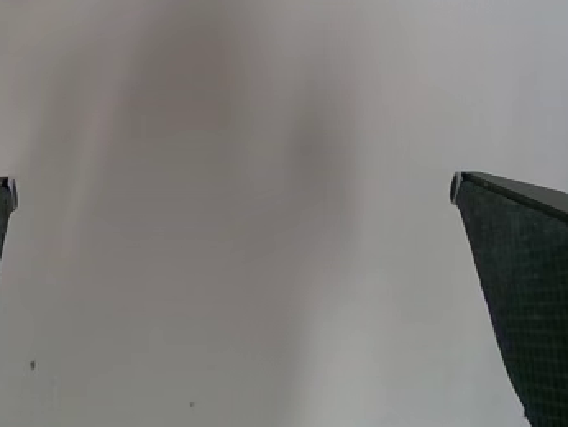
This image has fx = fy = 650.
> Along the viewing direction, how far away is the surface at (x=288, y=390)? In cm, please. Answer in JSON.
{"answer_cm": 18.0}
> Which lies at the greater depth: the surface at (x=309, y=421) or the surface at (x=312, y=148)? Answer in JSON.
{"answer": "surface at (x=312, y=148)"}
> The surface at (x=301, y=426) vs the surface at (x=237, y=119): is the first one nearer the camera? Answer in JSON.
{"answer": true}
